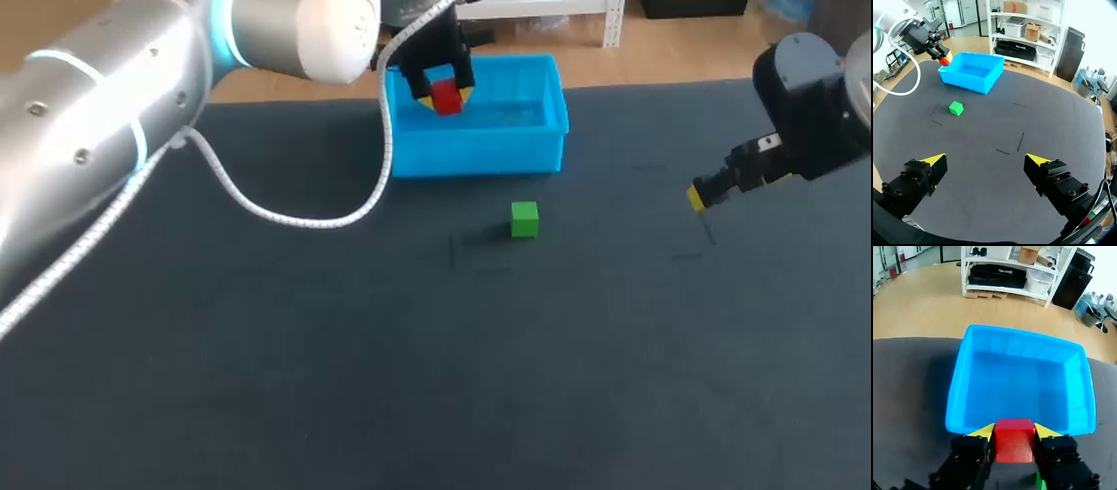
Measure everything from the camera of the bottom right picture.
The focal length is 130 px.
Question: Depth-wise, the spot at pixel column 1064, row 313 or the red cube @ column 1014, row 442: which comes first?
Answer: the red cube @ column 1014, row 442

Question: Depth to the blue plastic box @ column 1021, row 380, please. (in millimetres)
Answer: about 243 millimetres

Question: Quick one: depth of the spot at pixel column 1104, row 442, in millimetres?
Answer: about 185 millimetres

